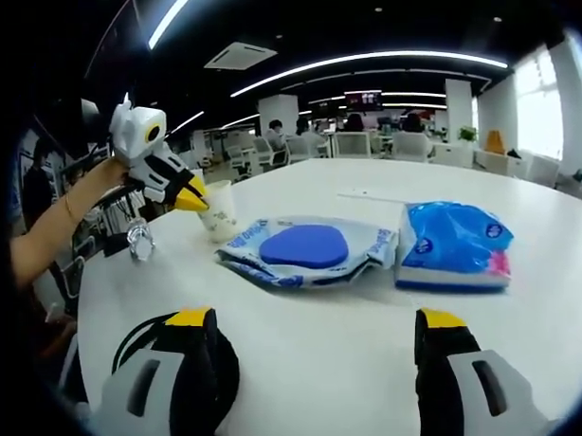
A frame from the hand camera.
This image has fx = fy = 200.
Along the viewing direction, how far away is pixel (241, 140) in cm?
Around 519.4 cm
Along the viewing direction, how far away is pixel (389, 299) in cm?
Around 15.9 cm
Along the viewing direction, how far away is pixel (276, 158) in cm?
Around 360.5 cm
